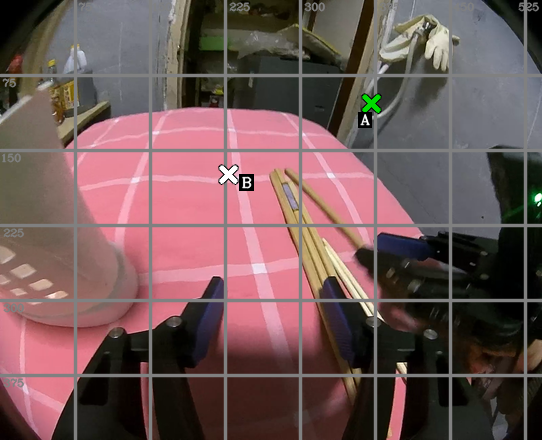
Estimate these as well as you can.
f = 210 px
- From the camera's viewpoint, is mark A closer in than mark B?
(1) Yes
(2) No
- (2) No
